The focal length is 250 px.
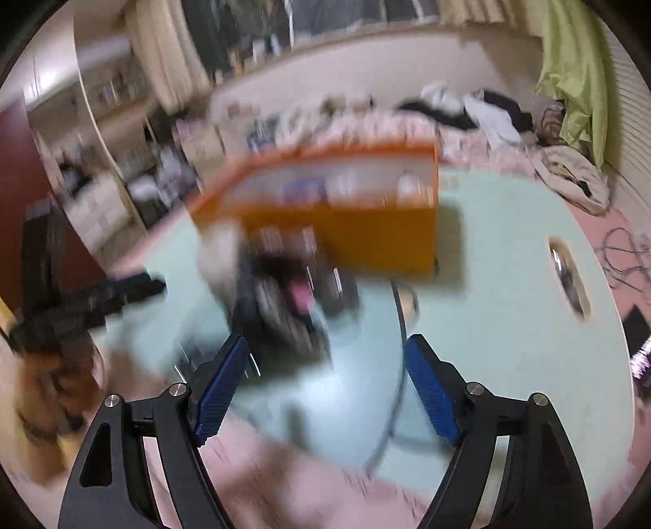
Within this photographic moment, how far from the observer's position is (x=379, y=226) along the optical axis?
181mm

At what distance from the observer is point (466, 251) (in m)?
0.204

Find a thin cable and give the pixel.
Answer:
[404, 381]

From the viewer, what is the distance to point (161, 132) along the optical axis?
160.1 centimetres

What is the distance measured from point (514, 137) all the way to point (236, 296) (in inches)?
41.83

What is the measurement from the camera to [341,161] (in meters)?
0.292

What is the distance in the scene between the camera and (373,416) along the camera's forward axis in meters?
0.132

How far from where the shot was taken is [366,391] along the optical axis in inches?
5.70

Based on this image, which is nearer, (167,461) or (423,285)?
(167,461)

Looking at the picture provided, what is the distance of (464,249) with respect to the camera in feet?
0.675

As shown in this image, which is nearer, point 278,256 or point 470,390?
point 470,390

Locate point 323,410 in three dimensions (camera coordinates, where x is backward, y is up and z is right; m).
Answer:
(-0.142, -0.085, 0.000)

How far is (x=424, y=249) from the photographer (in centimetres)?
18.2

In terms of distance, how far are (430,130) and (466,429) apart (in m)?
0.712

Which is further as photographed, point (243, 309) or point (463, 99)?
point (463, 99)

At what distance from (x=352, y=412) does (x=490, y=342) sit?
104 millimetres

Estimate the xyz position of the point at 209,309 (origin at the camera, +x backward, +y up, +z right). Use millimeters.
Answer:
(-229, -33, -111)

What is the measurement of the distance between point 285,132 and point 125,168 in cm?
131.4
